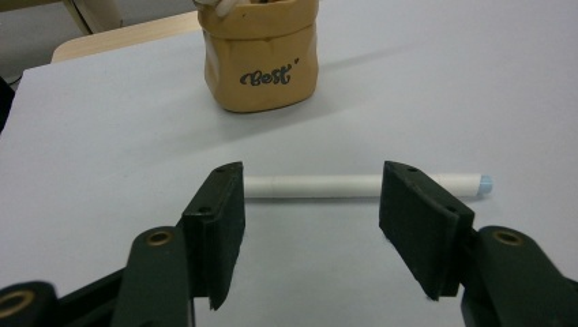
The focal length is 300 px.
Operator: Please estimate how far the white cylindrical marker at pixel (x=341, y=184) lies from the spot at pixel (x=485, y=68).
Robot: 0.17 meters.
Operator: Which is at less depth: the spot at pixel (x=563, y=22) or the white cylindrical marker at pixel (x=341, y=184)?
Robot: The white cylindrical marker at pixel (x=341, y=184).
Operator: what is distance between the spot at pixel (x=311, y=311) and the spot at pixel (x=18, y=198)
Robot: 0.19 meters.
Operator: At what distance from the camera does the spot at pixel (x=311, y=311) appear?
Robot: 0.13 meters.
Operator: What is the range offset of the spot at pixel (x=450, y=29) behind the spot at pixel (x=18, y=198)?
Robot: 0.09 meters.
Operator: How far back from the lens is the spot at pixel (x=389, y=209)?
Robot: 0.10 meters.
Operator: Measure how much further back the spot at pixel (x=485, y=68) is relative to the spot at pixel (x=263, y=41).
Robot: 0.06 meters.
